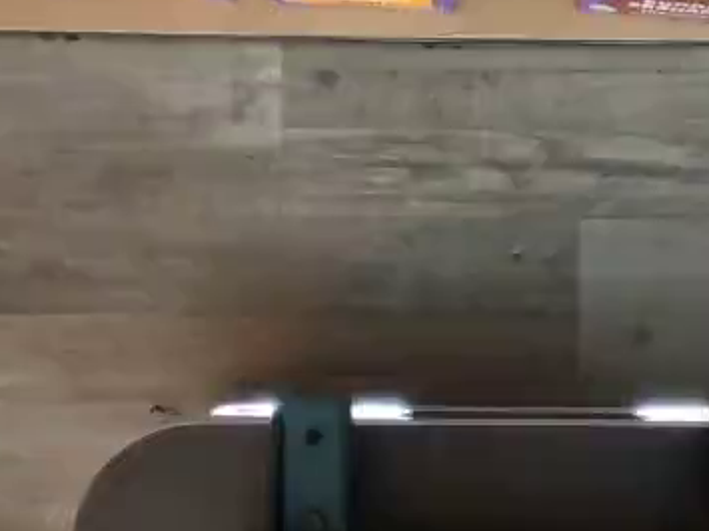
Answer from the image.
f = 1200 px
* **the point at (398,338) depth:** 1006 mm
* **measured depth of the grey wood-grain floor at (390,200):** 1003 mm
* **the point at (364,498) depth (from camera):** 674 mm
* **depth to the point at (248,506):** 673 mm
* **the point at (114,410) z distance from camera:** 1030 mm
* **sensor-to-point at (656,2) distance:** 850 mm
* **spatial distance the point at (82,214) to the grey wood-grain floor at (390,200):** 258 mm
